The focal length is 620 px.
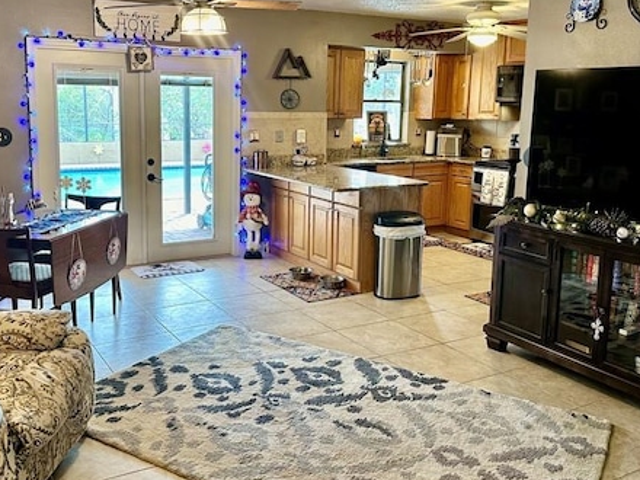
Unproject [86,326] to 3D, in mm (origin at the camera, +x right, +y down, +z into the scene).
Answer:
(-1726, 637, 4509)

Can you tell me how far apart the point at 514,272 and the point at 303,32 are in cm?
374

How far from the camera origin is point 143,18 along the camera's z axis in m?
5.53

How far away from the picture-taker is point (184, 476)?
2.78 meters

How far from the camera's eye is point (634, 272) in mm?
3489

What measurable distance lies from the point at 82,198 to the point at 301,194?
207cm

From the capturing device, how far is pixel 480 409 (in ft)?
11.4

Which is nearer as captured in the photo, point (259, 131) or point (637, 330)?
point (637, 330)

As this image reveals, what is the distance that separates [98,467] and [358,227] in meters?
3.10

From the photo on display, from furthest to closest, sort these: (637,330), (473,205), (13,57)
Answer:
(473,205) > (13,57) > (637,330)

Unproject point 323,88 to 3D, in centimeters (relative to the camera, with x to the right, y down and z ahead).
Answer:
(4, -172, 687)

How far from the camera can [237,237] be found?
6.64m

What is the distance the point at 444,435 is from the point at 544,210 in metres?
1.59

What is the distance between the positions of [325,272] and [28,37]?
337 cm

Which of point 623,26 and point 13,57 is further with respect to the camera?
point 13,57

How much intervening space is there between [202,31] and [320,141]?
3.16 meters

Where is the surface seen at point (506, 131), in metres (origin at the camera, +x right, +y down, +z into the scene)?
(2.39, -1.40, 7.97)

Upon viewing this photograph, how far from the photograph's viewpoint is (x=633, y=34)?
3.72m

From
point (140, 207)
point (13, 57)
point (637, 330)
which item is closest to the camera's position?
point (637, 330)

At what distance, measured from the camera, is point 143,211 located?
6011 mm

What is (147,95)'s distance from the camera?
5.77 m

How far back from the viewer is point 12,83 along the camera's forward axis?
5.05m

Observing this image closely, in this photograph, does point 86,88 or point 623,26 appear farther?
point 86,88
